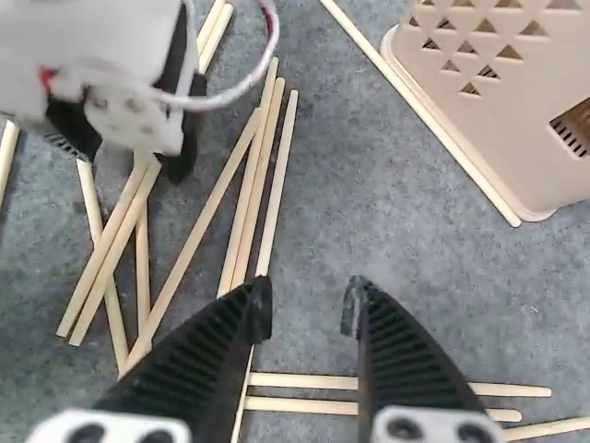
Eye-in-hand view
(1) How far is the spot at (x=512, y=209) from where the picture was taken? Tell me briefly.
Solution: Around 24cm.
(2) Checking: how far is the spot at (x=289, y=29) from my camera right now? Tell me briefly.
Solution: Close to 24cm.
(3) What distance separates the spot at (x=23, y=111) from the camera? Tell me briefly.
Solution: It's roughly 12cm from the lens.
